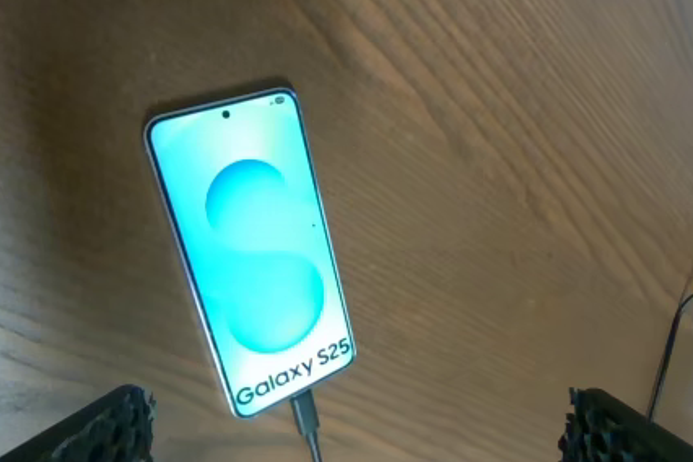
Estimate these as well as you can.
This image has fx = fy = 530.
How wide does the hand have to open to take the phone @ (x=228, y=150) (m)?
About 0.068 metres
